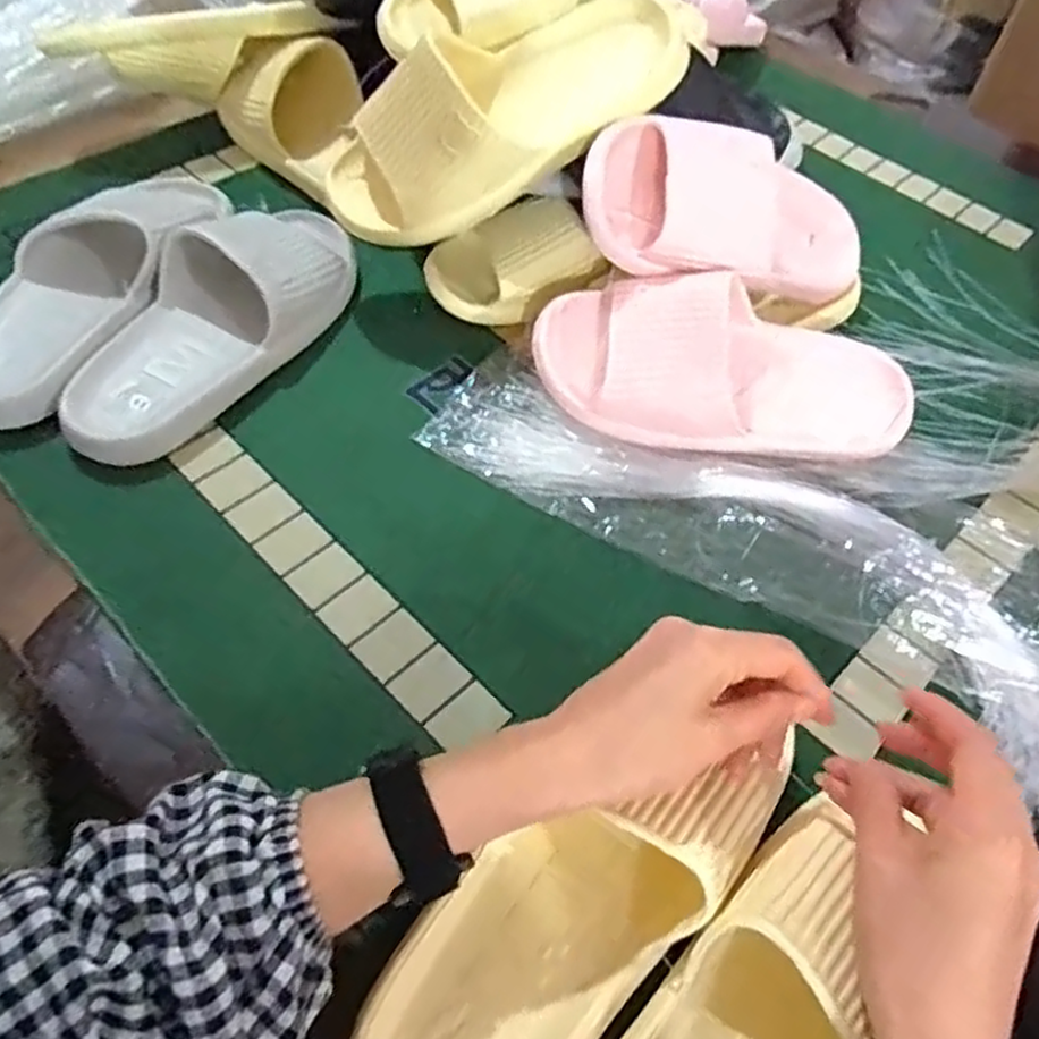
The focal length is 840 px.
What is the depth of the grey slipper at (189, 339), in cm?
58.2
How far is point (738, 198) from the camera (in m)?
0.528
